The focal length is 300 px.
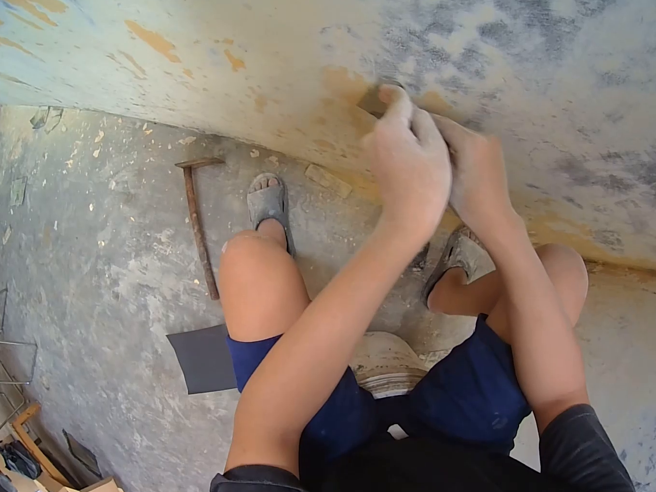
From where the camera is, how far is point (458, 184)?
0.258 metres

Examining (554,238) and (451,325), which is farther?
(451,325)

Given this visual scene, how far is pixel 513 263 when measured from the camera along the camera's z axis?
0.254 meters

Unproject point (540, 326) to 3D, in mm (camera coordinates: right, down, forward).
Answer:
(226, 84, 250)

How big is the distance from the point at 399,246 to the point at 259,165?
0.678m

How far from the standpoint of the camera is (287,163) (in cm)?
81.7

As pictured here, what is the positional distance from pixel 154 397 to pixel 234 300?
0.966m

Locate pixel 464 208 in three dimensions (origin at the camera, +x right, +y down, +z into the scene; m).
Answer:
(0.130, -0.037, 0.264)

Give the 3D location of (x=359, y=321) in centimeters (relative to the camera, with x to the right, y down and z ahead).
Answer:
(2.7, 6.6, 25.5)

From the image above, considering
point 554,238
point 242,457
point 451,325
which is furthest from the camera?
point 451,325

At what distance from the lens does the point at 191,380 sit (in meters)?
0.847

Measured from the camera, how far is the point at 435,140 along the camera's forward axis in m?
0.245

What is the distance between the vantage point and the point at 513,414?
1.000 feet

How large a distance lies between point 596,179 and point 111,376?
149.4cm

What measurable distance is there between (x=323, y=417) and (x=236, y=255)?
0.724 feet

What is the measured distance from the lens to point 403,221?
0.240m

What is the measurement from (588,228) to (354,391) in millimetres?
485

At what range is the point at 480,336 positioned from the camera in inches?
15.25

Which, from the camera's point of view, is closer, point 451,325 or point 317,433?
point 317,433

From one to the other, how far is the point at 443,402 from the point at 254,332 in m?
0.289

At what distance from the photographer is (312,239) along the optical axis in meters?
0.821

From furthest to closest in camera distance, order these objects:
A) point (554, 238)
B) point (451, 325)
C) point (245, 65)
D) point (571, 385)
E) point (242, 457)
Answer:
point (451, 325)
point (554, 238)
point (245, 65)
point (571, 385)
point (242, 457)
